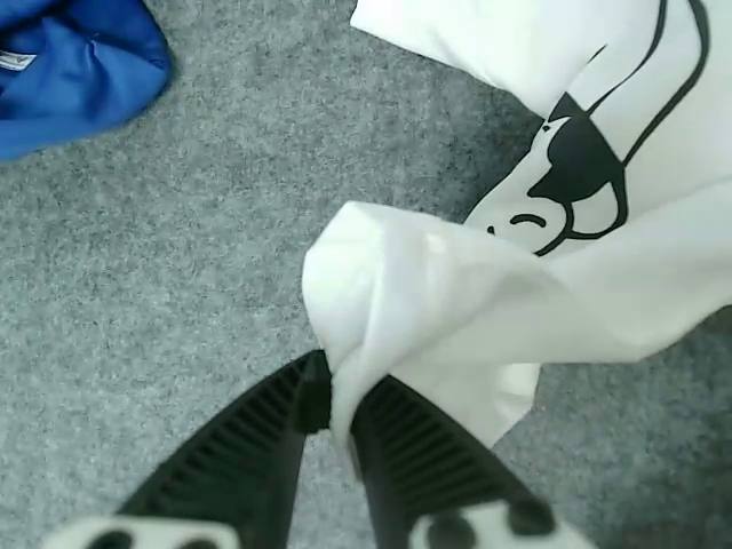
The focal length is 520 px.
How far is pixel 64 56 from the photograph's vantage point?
190 mm

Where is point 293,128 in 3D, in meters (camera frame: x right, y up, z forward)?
(-0.023, 0.052, 0.190)

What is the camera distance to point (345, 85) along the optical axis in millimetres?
185

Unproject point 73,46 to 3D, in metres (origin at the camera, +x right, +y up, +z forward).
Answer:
(-0.102, 0.081, 0.189)

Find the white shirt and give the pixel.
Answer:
(549, 263)

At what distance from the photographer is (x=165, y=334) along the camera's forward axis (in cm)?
20.9

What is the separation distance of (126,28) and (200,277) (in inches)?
3.73

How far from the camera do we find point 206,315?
20.6cm

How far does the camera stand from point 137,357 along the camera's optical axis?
21.3 centimetres

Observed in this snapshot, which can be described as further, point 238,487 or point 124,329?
point 124,329

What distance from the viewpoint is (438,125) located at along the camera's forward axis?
0.184m

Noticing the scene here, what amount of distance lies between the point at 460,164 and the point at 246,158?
0.079 m

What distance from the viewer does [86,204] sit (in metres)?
0.205

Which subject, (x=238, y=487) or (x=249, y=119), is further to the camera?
(x=249, y=119)

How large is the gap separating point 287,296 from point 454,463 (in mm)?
119

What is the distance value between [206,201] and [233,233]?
16 millimetres

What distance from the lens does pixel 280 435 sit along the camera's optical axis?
0.101 m
